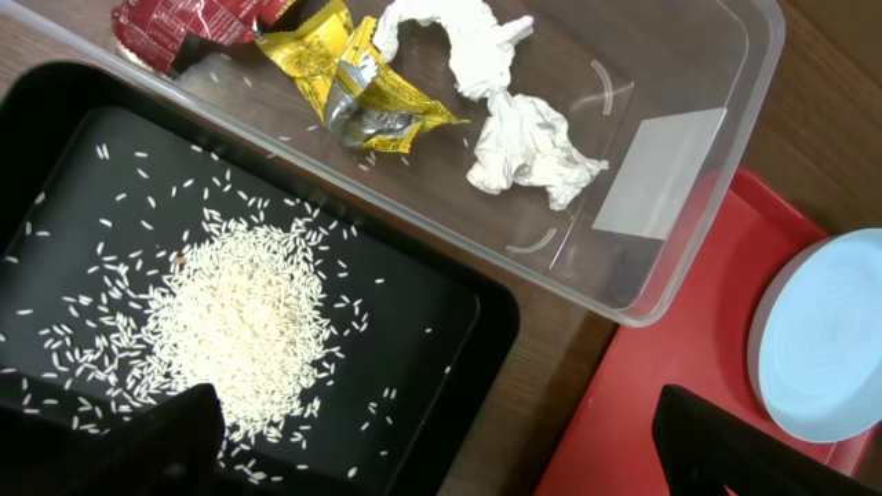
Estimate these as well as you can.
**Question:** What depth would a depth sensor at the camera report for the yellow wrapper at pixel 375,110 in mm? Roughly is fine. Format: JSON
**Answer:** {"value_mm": 248}

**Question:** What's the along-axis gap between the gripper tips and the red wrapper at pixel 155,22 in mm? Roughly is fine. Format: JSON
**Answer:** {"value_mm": 167}

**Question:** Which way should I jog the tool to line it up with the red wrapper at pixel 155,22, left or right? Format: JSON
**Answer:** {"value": "left"}

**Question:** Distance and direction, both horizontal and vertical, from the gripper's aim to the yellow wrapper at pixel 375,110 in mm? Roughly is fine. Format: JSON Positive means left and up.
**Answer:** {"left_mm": 36, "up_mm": 32}

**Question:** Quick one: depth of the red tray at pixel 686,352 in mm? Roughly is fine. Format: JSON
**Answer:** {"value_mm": 353}

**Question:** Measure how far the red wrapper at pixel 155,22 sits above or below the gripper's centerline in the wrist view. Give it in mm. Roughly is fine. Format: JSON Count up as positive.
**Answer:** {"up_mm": 77}

